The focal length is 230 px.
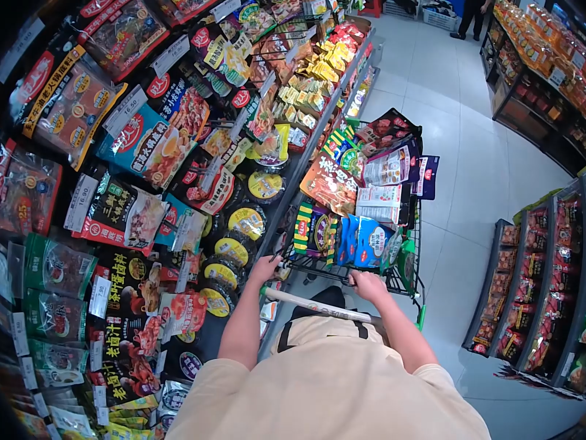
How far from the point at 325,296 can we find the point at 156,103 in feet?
2.88

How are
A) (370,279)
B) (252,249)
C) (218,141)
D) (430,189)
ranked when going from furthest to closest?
(252,249)
(218,141)
(430,189)
(370,279)

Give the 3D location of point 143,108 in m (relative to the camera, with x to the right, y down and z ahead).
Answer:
(-0.339, -0.252, 0.377)

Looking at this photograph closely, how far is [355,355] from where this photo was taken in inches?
14.08

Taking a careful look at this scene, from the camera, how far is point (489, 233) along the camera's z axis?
1393 millimetres

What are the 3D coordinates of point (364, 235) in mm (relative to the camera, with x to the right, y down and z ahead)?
(254, 55, 768)

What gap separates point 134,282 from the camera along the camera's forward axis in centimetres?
49.0

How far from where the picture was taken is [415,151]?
758mm

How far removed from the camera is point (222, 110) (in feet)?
2.59

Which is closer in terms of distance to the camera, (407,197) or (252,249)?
(407,197)

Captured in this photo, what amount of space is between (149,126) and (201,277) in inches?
28.43

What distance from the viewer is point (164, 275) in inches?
26.39

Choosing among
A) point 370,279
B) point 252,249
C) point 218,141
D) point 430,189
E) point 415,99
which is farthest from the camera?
point 415,99

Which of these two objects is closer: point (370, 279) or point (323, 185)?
point (370, 279)

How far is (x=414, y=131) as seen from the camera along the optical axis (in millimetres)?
833

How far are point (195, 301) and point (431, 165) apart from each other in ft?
3.45

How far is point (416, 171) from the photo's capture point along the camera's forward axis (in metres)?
0.74

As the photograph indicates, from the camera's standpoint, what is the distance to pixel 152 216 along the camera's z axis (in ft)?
1.52

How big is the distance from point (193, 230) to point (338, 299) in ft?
2.16

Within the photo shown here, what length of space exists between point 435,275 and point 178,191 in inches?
64.69

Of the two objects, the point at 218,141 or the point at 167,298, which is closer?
the point at 167,298

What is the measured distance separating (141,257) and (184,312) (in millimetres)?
301

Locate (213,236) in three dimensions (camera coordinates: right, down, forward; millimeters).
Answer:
(-367, 73, 986)
